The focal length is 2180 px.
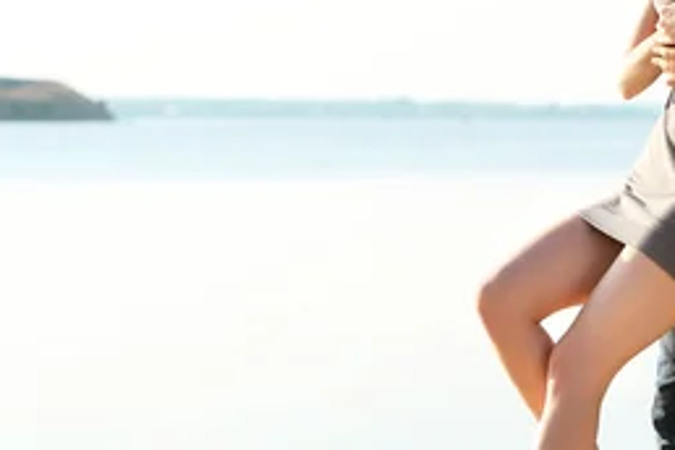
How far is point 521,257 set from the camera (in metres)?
4.55

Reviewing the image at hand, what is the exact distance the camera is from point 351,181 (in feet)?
96.2

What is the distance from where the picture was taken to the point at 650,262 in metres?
4.41

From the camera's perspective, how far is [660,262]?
440 cm

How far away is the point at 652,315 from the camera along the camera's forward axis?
174 inches
